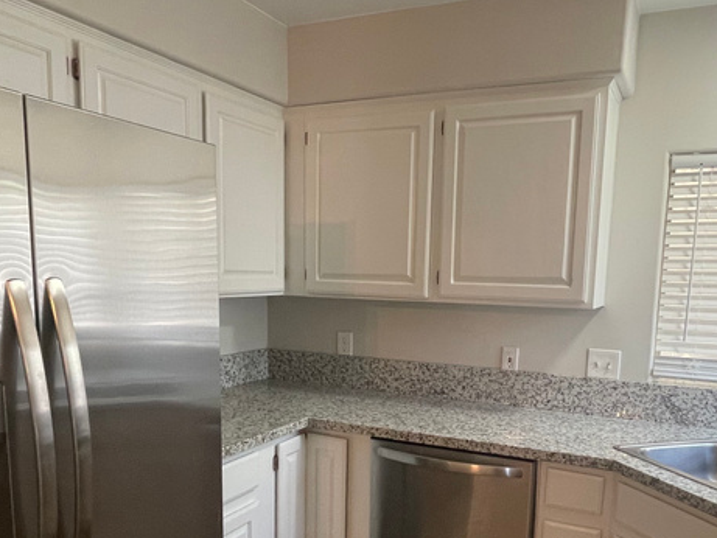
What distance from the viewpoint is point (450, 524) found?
6.81 ft

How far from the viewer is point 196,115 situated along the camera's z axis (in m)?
2.35

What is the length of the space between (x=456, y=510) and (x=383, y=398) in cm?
73

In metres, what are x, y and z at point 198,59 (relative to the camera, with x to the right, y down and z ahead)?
(-0.52, -0.67, 2.34)

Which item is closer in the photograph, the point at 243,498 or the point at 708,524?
the point at 708,524

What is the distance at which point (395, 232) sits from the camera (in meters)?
2.59

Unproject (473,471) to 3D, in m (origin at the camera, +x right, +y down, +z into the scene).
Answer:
(0.39, 0.69, 2.04)

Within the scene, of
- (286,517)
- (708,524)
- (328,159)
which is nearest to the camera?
(708,524)

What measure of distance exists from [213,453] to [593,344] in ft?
5.22

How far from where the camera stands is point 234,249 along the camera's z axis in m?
2.48

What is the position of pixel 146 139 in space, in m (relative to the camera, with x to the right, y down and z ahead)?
(-0.44, -0.26, 1.46)

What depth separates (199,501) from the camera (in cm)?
152

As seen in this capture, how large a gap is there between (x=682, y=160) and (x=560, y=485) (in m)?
1.30

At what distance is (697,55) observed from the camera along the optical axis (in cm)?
236

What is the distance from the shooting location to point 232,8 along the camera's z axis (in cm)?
251

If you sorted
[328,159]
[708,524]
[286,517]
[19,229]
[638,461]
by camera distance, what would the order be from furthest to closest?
[328,159] → [286,517] → [638,461] → [708,524] → [19,229]

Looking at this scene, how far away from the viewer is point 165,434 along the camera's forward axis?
4.71 ft

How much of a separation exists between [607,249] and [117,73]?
5.85 ft

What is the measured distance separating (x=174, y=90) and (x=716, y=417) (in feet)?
7.20

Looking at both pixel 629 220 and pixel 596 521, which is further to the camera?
pixel 629 220

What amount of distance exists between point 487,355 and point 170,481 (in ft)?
5.11

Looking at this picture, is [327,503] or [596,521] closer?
[596,521]

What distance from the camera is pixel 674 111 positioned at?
94.1 inches
